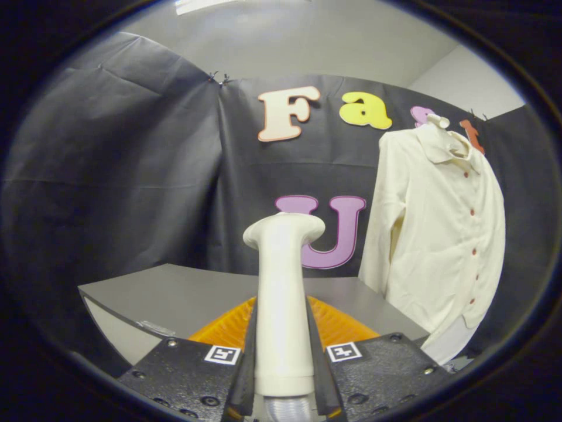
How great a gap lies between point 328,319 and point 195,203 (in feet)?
1.843

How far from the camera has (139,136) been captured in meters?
0.418

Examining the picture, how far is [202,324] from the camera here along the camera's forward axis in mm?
191

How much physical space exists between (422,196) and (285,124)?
1.978 ft

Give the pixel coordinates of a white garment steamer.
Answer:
(283, 293)

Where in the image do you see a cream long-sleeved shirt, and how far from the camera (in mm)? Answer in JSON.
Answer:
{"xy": [441, 234], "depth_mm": 264}

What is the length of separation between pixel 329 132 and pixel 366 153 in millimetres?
172

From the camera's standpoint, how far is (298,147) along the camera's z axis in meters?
0.684

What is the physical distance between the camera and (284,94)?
2.343 ft

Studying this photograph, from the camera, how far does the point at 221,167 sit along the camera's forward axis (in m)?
0.671

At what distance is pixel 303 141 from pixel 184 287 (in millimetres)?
660

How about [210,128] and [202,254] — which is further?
[210,128]

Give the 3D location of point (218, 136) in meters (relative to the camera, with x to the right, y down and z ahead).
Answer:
(-0.249, -0.343, 0.686)

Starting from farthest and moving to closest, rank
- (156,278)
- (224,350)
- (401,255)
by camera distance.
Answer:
(156,278), (401,255), (224,350)

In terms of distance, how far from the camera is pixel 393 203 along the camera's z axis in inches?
11.26

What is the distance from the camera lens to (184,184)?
1.779 ft

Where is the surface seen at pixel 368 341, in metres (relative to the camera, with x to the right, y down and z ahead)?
(0.039, 0.067, 0.060)

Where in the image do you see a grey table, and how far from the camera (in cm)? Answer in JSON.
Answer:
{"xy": [170, 293], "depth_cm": 27.1}

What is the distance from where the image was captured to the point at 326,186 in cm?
66.2

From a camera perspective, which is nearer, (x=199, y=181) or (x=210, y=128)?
(x=199, y=181)
